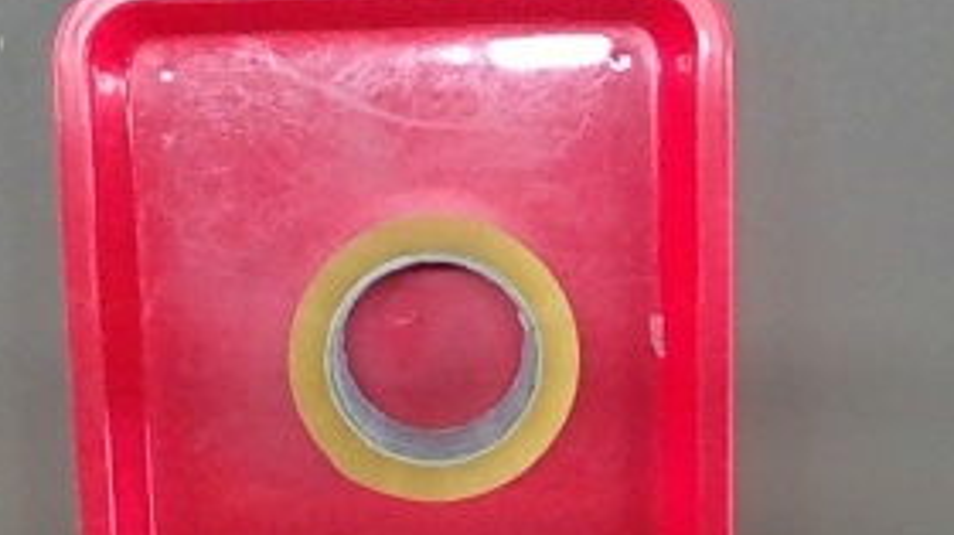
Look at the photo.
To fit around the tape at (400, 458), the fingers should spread 0.110 m.
